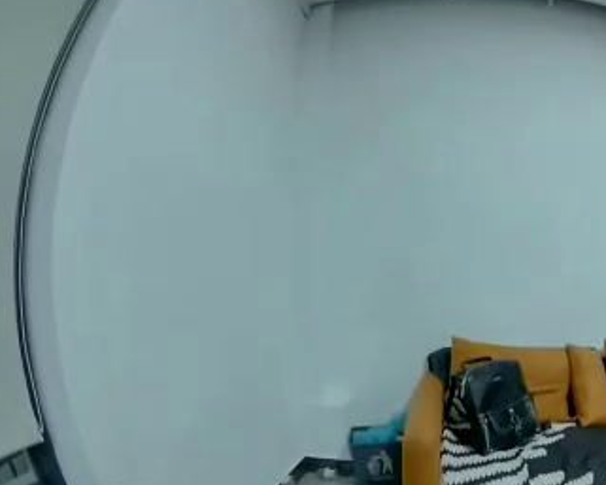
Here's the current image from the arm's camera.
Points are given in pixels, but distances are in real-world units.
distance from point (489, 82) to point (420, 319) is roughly one hundred twenty-seven centimetres
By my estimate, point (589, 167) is ninety-seven centimetres from the camera.
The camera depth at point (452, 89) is one hundred thirty-three centimetres.
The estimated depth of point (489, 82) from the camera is one hundred twenty-six centimetres.
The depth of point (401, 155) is one hundred thirty-six centimetres.
